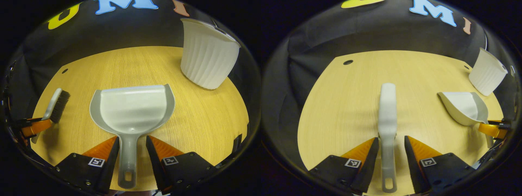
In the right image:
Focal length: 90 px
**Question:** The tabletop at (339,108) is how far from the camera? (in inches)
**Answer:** 10.5 inches.

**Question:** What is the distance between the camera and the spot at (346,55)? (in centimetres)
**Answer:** 49.8 centimetres.

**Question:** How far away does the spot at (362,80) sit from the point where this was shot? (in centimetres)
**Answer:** 35.1 centimetres.

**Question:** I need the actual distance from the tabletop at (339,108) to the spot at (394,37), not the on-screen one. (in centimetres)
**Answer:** 54.7 centimetres.

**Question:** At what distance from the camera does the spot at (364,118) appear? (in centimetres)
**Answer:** 25.8 centimetres.

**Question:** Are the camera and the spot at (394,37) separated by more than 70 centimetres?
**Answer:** Nope.

